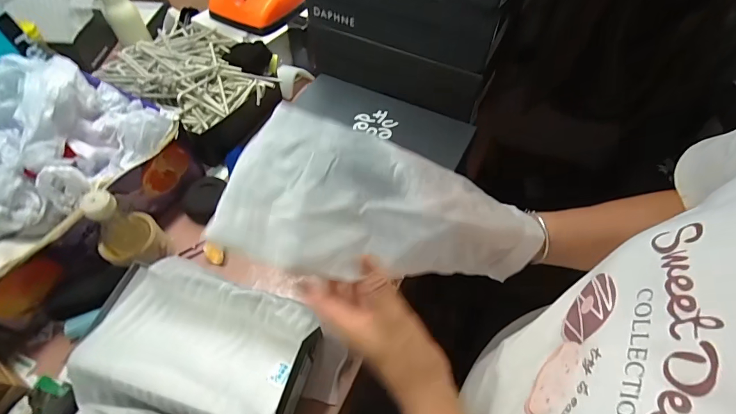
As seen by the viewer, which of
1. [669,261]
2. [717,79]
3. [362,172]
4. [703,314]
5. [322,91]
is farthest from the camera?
[717,79]

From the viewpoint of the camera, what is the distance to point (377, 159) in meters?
0.384

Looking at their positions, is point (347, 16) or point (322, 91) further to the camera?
point (322, 91)

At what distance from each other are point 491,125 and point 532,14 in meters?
0.303

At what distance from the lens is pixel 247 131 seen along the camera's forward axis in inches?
30.73

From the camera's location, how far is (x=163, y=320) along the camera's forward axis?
53.9 centimetres

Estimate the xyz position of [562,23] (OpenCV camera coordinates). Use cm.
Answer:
(48.1, -45.2, 93.7)

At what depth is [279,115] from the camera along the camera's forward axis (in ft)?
1.412

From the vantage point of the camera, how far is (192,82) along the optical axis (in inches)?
29.69

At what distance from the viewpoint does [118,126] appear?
0.646m

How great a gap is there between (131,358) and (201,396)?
10.3 centimetres

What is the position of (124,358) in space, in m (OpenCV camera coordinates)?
(-0.308, 0.191, 0.480)

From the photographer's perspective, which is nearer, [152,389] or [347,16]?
[152,389]

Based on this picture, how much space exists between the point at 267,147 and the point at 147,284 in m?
0.321

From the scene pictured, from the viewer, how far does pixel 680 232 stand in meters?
0.247

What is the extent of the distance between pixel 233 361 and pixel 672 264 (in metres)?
0.520

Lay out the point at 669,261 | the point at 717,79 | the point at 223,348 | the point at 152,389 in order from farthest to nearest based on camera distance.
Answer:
1. the point at 717,79
2. the point at 223,348
3. the point at 152,389
4. the point at 669,261

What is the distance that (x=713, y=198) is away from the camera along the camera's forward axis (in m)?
0.274

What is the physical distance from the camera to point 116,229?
0.568 metres

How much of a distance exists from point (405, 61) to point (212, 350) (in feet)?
1.667

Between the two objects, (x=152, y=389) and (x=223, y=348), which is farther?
(x=223, y=348)

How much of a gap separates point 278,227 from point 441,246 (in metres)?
0.154

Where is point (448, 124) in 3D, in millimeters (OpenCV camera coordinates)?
(131, -133, 616)
